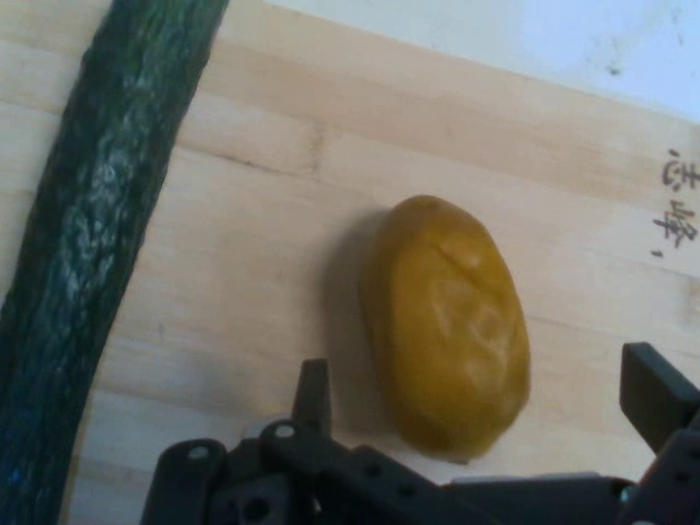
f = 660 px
If I'm looking through this camera, how far away is the yellow-brown potato at (448, 322) in inches?
It's roughly 7.6in from the lens.
Point (93, 328) — depth in inches?
About 8.2in from the camera.
Give the depth of point (561, 509) relative to the camera. (Unit: inches)
I'd estimate 4.1in.
